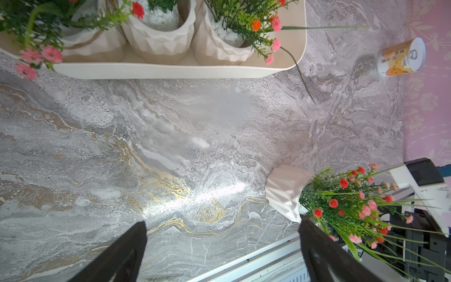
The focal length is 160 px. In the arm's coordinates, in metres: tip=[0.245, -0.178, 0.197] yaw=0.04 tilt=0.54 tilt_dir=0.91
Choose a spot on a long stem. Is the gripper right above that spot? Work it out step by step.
Long stem: at (312, 100)
Going straight down, the gripper lands at: (184, 163)
Error right in the picture ≈ 0.287 m
Error up in the picture ≈ 0.115 m
Picture right, in the arm's axes = (cos(yaw), sin(yaw)) = (cos(0.04), sin(0.04)) = (0.999, 0.040)
Picture up, in the arm's axes = (-sin(yaw), cos(yaw)) = (-0.040, 0.999)
Move = error right × picture right + error up × picture up = 0.287 × (0.999, 0.040) + 0.115 × (-0.040, 0.999) = (0.282, 0.126) m
New position = tip + move = (0.245, -0.178) + (0.282, 0.126) = (0.527, -0.052) m
Distance to move = √(0.282² + 0.126²) = 0.309 m
Lined up (within 0.02 m)? 0.309 ≥ 0.02, so no
